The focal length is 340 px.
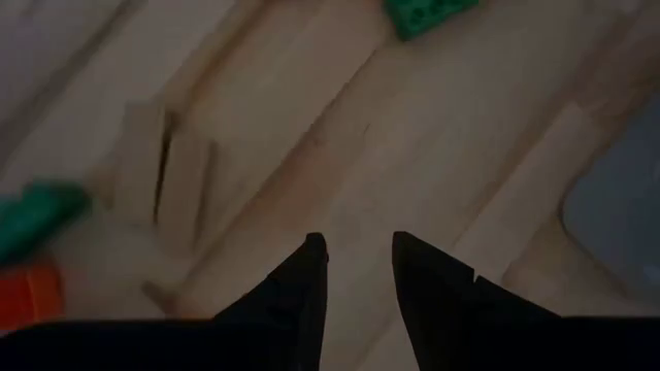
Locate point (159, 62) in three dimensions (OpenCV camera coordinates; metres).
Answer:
(-0.116, -0.085, 0.223)

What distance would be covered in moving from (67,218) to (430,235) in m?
0.244

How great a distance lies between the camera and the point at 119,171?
0.211m

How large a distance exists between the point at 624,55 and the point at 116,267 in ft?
1.356

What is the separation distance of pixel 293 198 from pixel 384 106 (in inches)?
3.67

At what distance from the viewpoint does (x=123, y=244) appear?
0.224 metres

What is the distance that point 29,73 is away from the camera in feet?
0.703

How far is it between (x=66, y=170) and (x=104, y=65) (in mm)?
74

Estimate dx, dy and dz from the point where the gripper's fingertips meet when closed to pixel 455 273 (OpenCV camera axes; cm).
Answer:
(1.7, 0.0, -3.6)

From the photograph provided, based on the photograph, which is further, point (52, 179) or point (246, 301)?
point (52, 179)

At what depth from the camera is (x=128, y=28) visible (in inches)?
8.63

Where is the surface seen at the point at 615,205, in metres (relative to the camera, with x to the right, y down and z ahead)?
(0.224, 0.013, 0.262)

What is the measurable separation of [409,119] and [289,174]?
9.7 centimetres

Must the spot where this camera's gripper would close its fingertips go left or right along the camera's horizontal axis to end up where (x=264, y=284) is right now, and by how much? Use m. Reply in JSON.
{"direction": "left", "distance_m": 0.024}

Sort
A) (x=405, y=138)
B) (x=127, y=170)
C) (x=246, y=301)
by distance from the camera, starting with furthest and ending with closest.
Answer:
(x=405, y=138) > (x=127, y=170) > (x=246, y=301)

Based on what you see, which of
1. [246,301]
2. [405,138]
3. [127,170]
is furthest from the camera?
[405,138]

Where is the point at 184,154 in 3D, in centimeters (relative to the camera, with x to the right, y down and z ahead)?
(-9.6, -2.3, 21.5)

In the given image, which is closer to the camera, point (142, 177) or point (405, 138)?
point (142, 177)

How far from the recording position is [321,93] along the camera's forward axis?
0.236 meters

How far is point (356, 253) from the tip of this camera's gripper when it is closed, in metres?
0.140

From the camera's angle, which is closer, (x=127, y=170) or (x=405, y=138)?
(x=127, y=170)

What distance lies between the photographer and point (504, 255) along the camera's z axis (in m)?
0.261

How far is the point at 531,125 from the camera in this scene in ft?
0.842

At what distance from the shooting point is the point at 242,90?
230 mm

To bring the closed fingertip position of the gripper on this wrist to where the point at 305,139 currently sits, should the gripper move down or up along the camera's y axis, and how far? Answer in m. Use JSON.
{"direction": "up", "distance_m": 0.054}

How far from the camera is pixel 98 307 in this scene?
225 mm

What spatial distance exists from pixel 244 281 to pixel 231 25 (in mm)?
179
